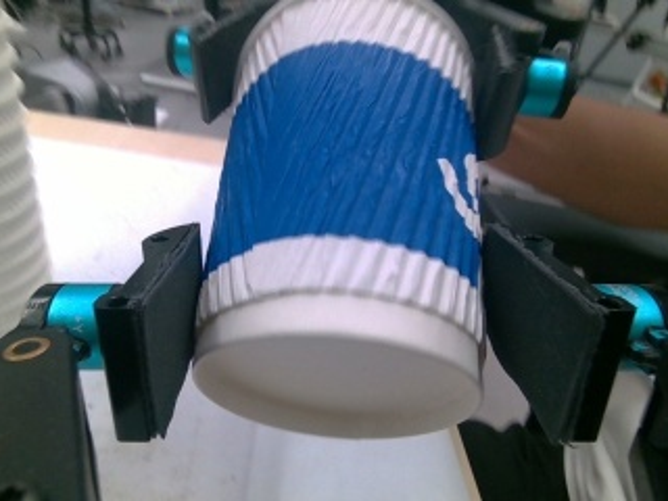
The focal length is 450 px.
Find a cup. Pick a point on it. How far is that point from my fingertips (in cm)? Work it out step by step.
Where the fingertips would meet: at (339, 280), depth ~ 11.4 cm
Cup: at (349, 209), depth ~ 8.2 cm
Forward = object depth - fingertip depth = 8.2 - 11.4 = -3.2 cm
Right of the fingertips ~ -0.1 cm
Down from the fingertips ~ -1.5 cm
Straight-line distance = sqrt(forward**2 + right**2 + down**2) = sqrt((-3.2)**2 + (-0.1)**2 + (-1.5)**2) = 3.5 cm
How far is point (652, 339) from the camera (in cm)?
7.6
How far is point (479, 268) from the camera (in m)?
0.09
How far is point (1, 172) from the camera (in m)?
0.22
